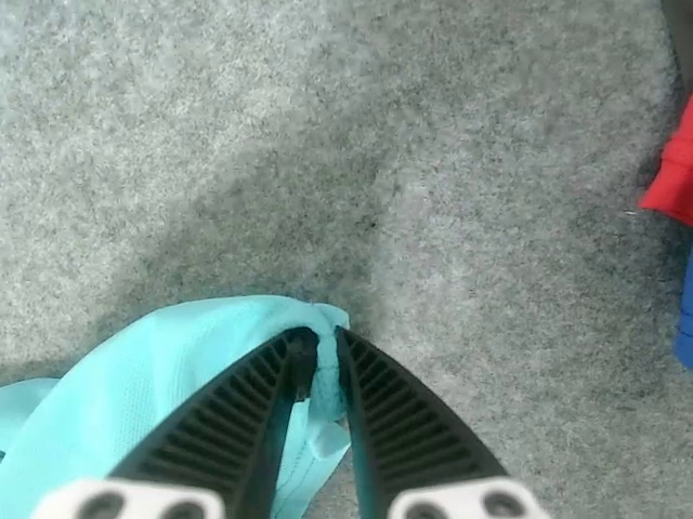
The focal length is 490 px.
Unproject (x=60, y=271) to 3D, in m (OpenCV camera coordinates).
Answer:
(-0.136, 0.005, 0.225)

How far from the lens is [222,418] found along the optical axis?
9.5 centimetres

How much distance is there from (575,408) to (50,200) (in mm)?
247

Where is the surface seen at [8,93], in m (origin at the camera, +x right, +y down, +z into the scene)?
(-0.151, -0.072, 0.210)

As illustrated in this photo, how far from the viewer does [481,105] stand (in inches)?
7.41

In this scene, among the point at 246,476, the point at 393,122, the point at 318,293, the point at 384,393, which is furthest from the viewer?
the point at 318,293

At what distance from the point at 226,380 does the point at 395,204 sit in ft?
0.373

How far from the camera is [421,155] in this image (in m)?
0.194

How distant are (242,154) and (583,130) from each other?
13.5cm

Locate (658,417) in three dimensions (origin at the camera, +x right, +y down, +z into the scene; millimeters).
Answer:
(128, 67, 207)

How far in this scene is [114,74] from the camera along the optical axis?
0.203m

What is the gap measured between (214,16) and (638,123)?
16.8cm

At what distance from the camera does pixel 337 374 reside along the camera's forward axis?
129mm

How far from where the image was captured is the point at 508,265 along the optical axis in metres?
0.200

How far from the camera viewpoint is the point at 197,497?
2.87 inches

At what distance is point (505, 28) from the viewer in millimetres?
182

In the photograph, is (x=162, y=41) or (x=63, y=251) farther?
(x=63, y=251)

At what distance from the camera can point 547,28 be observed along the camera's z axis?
0.181 m

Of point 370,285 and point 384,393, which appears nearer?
point 384,393

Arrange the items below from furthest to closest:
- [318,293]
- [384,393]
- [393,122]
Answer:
[318,293]
[393,122]
[384,393]

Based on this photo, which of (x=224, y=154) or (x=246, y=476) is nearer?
(x=246, y=476)

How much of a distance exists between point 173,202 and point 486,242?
0.439ft

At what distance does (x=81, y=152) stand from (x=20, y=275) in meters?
0.067
